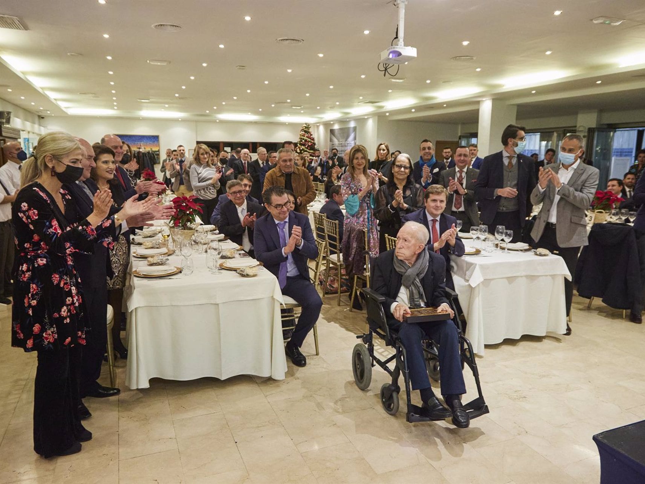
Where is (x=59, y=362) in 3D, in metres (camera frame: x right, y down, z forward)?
(-1.41, 0.64, 2.38)

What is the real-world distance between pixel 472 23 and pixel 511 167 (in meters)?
3.38

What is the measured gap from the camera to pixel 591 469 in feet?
8.11

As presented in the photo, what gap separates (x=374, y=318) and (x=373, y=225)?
75.6 inches

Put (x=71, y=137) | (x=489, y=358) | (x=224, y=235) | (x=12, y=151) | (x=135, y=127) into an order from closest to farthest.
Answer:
(x=71, y=137) → (x=489, y=358) → (x=224, y=235) → (x=12, y=151) → (x=135, y=127)

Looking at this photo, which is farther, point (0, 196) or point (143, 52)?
point (143, 52)

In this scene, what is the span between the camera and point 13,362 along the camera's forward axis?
3.76 meters

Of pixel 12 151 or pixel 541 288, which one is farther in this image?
pixel 12 151

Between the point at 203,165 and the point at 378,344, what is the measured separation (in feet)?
14.8

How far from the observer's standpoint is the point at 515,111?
13.9 metres

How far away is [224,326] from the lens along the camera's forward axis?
3.18 metres

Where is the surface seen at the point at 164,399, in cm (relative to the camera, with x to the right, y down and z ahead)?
(-111, 111, 315)

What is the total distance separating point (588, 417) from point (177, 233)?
326cm

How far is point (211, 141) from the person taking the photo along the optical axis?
24039 mm

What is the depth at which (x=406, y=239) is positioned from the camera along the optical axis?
298 cm

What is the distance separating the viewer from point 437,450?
2.62 metres

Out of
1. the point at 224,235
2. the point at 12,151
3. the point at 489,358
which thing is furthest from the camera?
the point at 12,151

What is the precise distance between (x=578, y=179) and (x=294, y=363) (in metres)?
3.15

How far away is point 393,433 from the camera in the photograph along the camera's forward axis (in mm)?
2782

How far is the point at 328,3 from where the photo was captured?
5.87 meters

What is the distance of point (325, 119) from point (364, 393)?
21.6m

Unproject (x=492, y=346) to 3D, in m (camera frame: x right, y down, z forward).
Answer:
(1.56, 0.96, 4.10)

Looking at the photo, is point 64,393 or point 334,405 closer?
point 64,393
